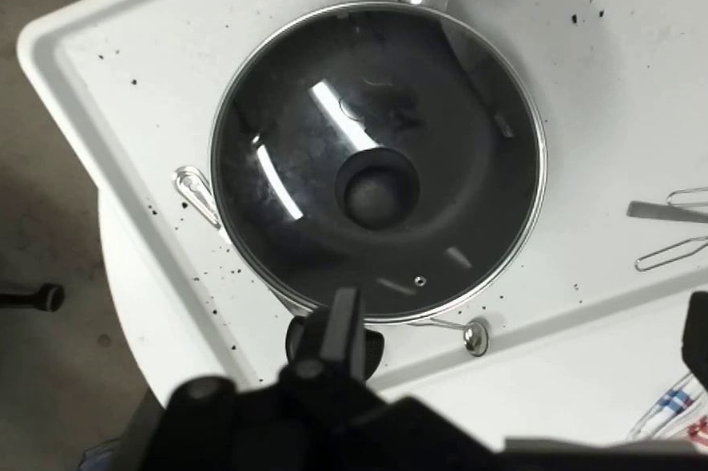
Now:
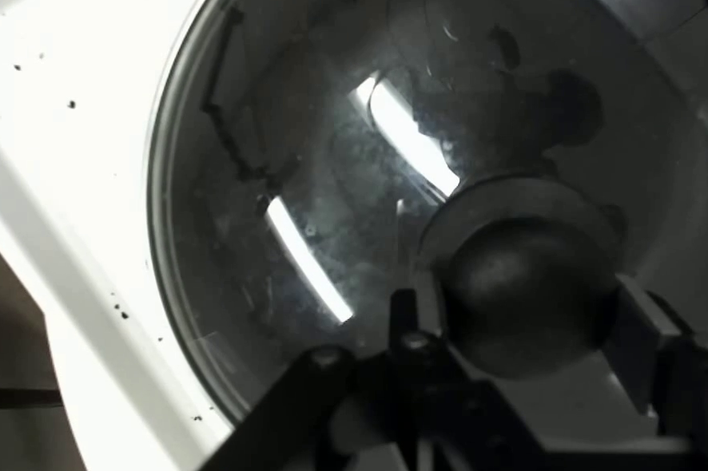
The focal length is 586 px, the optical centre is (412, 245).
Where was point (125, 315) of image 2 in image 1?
[154, 212]
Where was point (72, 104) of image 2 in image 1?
[134, 82]
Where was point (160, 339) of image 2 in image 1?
[176, 228]
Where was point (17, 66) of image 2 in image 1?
[101, 56]
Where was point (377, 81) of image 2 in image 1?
[324, 88]
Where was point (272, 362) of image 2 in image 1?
[261, 239]
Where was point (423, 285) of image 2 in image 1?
[337, 193]
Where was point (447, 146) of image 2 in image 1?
[361, 127]
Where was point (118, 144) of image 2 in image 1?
[162, 109]
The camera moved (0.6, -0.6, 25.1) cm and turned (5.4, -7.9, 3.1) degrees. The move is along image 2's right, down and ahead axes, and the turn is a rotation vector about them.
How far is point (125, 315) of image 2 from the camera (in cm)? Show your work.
Match in image 1: (154, 212)
Lens distortion: small
Corrected for the turn = (154, 212) rotated by (-5.4, 7.9, -3.1) degrees = (246, 279)
Shift in x = 246 - 125 = 121 px
Pixels from centre = 246 - 412 = -166 px
Depth = (focal length * move right - pixels from centre * move ahead) / shift = (586 * 0.6 - (-166) * 25.1) / 121 = (351.6 - (-4166.6)) / 121 = 4518.2 / 121 = 37.3 cm
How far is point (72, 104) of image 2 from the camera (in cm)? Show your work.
Match in image 1: (134, 82)
Lens distortion: small
Corrected for the turn = (134, 82) rotated by (-5.4, 7.9, -3.1) degrees = (226, 159)
Shift in x = 226 - 72 = 154 px
Pixels from centre = 226 - 412 = -186 px
Depth = (focal length * move right - pixels from centre * move ahead) / shift = (586 * 0.6 - (-186) * 25.1) / 154 = (351.6 - (-4668.6)) / 154 = 5020.2 / 154 = 32.6 cm
